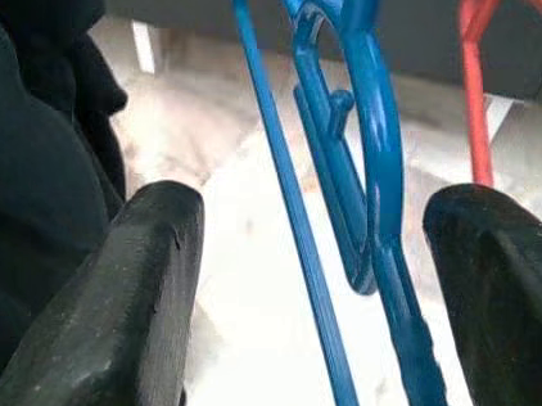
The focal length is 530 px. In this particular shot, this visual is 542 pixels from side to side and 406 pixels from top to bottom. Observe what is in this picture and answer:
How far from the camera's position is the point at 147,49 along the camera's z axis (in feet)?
3.35

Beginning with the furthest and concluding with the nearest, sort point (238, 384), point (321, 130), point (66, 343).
1. point (238, 384)
2. point (321, 130)
3. point (66, 343)

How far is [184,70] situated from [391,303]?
1.09 meters

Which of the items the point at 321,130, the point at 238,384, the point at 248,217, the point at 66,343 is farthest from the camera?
the point at 248,217

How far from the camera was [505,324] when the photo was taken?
7.1 centimetres

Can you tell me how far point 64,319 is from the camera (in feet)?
0.20

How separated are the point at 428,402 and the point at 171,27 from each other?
0.88 m

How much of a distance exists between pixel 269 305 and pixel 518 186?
1.741 ft

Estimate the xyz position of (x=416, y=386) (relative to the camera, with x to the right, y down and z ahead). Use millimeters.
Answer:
(23, 28, 81)

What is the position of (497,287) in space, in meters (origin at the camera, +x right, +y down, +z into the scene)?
(0.032, 0.012, 0.073)

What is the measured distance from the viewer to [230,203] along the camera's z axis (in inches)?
37.44

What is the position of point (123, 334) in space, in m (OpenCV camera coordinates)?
(-0.017, 0.015, 0.059)

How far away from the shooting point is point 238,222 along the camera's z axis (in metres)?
0.93

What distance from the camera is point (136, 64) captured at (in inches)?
44.07

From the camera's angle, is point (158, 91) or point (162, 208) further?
point (158, 91)

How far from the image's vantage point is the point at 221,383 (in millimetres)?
792

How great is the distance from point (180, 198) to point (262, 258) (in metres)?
0.81

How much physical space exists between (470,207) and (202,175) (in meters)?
0.91

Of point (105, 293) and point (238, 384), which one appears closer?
point (105, 293)

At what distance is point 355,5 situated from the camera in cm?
9.5

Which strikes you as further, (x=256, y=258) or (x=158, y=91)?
(x=158, y=91)

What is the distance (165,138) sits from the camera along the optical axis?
1.02m

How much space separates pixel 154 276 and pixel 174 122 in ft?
3.30
